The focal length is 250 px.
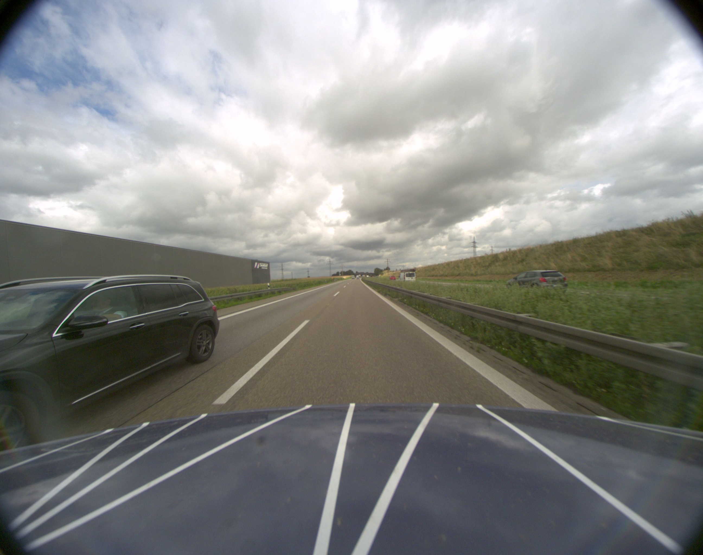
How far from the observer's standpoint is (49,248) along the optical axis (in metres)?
45.9

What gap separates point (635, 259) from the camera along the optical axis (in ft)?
68.1

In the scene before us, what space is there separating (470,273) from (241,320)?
48647mm

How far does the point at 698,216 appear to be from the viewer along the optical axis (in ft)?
63.5

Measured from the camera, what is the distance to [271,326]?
8905 mm

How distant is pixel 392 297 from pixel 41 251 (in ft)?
214

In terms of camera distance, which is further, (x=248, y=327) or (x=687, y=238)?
(x=687, y=238)

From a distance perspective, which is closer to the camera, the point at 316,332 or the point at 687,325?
the point at 687,325

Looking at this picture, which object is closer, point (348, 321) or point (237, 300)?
point (348, 321)

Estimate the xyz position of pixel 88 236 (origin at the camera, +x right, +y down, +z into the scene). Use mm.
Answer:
(-56715, -9296, 52839)

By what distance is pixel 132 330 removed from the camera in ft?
11.1

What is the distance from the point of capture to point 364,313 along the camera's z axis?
10911mm

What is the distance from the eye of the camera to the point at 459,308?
779 cm

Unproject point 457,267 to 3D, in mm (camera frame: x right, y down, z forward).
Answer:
(25534, -3144, 60119)

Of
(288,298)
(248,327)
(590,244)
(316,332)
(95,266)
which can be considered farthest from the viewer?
(95,266)

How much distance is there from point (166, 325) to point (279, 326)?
16.5ft

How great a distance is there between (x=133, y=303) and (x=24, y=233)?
66.5 meters

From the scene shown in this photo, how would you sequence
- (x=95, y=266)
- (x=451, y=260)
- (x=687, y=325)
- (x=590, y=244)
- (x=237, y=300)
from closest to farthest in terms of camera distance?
(x=687, y=325) → (x=237, y=300) → (x=590, y=244) → (x=95, y=266) → (x=451, y=260)

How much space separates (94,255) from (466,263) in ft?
271

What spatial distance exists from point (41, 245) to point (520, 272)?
264 feet

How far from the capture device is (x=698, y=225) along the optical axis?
64.0ft

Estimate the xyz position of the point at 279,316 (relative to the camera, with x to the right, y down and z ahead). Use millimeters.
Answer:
(-3260, 1627, 10975)

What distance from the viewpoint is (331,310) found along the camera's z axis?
489 inches
